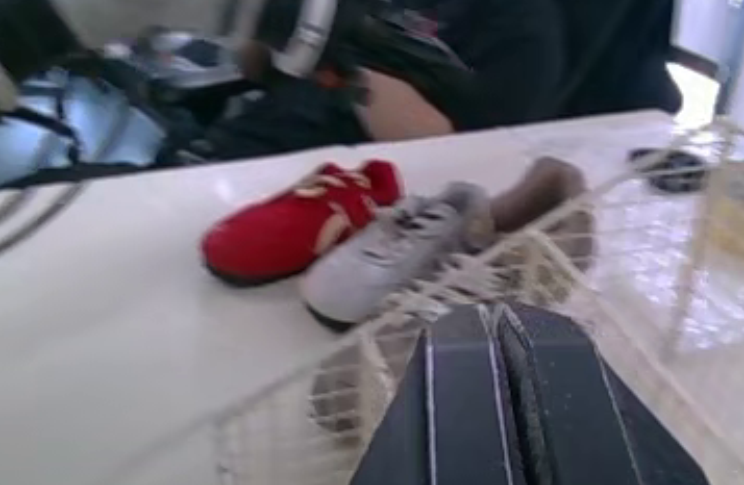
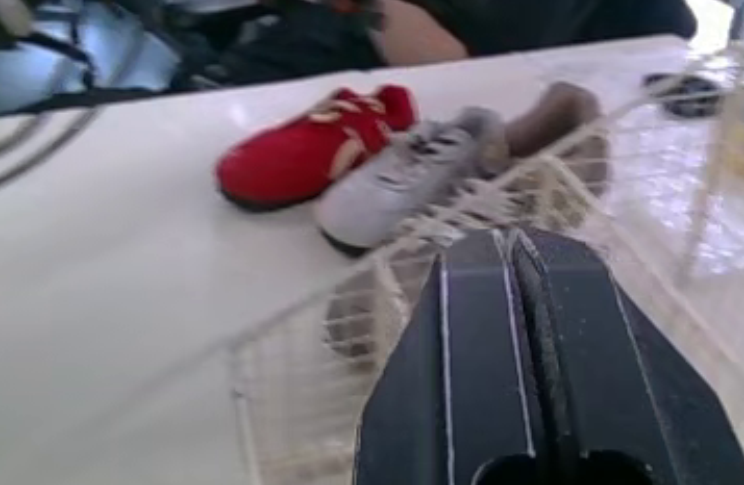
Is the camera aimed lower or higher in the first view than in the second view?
Higher.
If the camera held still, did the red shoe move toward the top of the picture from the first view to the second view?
Yes.
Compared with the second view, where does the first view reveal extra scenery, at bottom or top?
Top.
